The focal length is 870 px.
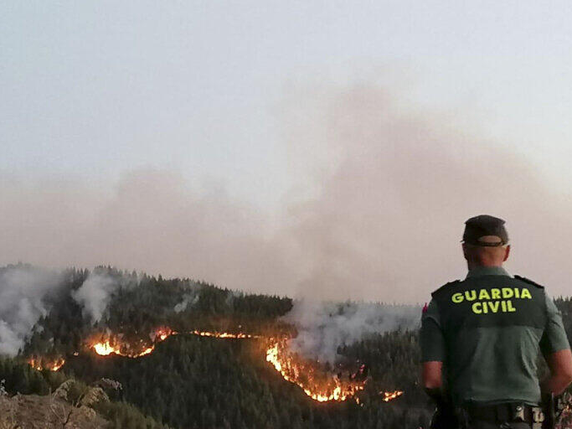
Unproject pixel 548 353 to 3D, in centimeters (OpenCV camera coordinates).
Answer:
(197, 104, 640)

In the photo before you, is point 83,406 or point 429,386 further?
point 83,406

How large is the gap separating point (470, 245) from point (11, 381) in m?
53.3

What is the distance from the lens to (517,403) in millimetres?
6194

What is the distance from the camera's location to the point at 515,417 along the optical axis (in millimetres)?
6167

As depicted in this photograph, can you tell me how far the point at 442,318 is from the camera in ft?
20.9

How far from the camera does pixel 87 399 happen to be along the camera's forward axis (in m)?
15.8

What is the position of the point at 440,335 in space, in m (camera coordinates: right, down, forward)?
(1.14, 0.89, 6.34)

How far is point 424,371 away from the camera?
6231mm

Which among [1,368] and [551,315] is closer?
[551,315]

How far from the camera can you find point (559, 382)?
21.0ft

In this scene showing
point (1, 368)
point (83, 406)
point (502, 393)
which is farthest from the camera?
point (1, 368)

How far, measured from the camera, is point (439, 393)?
634cm

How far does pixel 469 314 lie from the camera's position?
6.26 m

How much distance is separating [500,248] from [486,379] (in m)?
0.97

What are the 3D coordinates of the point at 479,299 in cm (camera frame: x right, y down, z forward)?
(141, 62, 627)

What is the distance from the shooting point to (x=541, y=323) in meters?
6.26

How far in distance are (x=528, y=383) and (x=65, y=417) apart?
11969mm

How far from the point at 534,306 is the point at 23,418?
924 inches

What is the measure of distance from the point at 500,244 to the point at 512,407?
1.19 m

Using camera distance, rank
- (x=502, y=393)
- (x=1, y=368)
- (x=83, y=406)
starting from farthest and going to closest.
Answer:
(x=1, y=368) → (x=83, y=406) → (x=502, y=393)

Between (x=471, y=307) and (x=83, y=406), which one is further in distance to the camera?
(x=83, y=406)

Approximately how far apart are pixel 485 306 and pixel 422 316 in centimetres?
50
